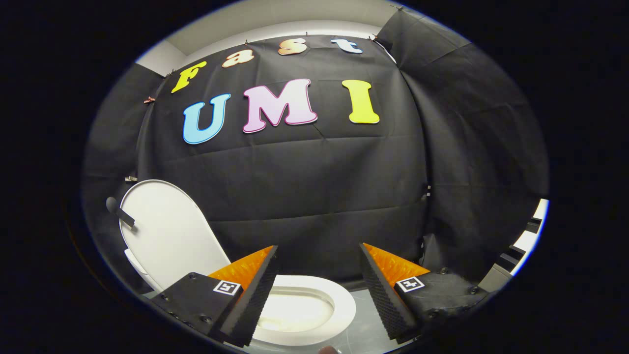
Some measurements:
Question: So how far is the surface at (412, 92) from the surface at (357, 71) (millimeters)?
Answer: 358

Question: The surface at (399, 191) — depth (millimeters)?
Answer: 731

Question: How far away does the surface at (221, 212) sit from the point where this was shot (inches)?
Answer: 26.2

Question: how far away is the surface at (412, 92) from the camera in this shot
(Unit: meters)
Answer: 0.701

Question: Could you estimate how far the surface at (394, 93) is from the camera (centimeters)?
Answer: 70.7

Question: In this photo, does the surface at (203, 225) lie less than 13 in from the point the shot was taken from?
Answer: nope

